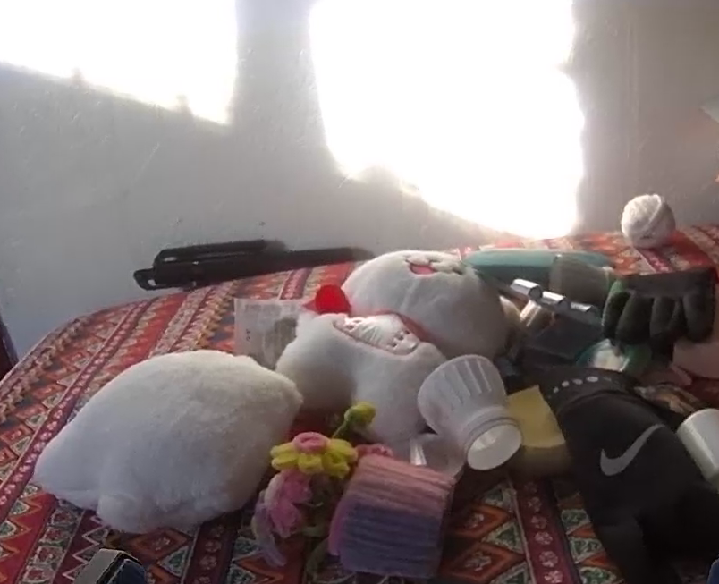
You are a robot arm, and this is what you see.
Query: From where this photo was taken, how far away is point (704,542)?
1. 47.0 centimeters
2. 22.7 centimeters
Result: 2. 22.7 centimeters
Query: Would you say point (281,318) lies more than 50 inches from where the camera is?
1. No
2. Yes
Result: 1. No
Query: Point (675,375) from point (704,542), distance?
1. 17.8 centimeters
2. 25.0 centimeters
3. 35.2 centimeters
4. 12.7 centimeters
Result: 1. 17.8 centimeters
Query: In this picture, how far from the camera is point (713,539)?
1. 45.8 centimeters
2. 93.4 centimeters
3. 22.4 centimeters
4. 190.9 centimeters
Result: 3. 22.4 centimeters
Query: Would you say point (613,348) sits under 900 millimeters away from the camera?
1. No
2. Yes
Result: 2. Yes
